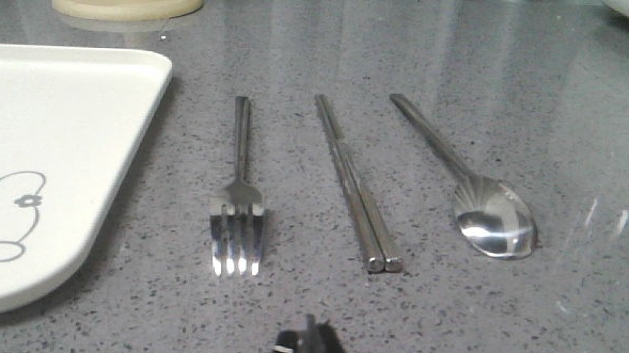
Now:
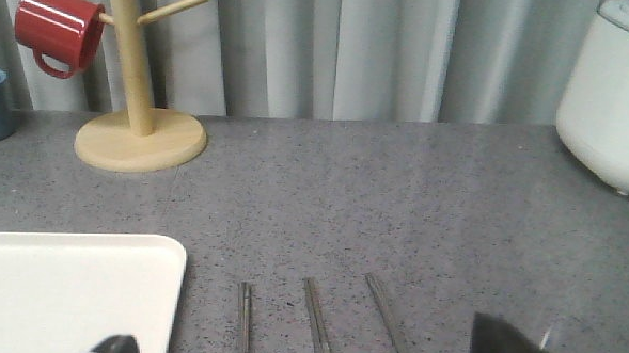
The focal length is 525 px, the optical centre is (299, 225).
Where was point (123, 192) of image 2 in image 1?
[103, 33]
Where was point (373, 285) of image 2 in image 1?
[399, 102]
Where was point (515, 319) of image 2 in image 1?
[576, 130]
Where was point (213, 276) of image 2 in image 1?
[204, 92]
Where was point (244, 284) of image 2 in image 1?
[242, 97]
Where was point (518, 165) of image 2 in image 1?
[559, 28]
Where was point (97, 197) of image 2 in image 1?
[73, 35]
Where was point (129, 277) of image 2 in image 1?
[103, 88]
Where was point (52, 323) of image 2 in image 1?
[4, 117]
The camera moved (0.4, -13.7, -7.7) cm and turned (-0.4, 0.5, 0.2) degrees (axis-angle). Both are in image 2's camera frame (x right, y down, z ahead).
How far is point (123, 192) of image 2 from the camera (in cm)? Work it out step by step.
Match in image 1: (103, 33)
Lens distortion: small
Corrected for the turn = (103, 33) rotated by (0.4, -0.5, -0.2) degrees = (97, 29)
Disparity in y = 29 - 192 = -163 px
Pixels from centre = 29 - 225 = -196 px
Depth = (focal length · move down - pixels from centre · move ahead) / disparity = (525 · (-13.7) - (-196) · (-7.7)) / (-163) = (-7192.5 - 1509.2) / (-163) = -8701.7 / (-163) = 53.4 cm
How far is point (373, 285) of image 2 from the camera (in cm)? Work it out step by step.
Match in image 1: (399, 102)
Lens distortion: small
Corrected for the turn = (399, 102) rotated by (0.4, -0.5, -0.2) degrees = (394, 98)
Disparity in y = 98 - 285 = -187 px
Pixels from centre = 98 - 225 = -127 px
Depth = (focal length · move down - pixels from centre · move ahead) / disparity = (525 · (-13.7) - (-127) · (-7.7)) / (-187) = (-7192.5 - 977.9) / (-187) = -8170.4 / (-187) = 43.7 cm
